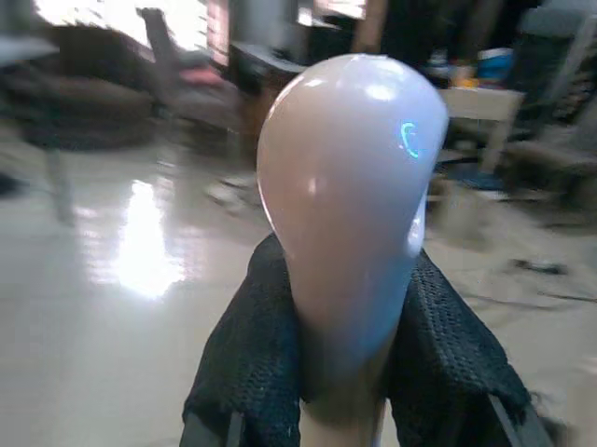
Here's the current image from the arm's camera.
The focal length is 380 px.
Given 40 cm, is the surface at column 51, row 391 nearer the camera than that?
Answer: No
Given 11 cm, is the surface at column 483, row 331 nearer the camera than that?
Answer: Yes
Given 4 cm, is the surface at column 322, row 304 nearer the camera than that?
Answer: No
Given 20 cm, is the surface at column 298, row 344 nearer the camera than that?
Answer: Yes
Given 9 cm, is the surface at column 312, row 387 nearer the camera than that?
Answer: Yes
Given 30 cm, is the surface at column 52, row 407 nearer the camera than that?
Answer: No
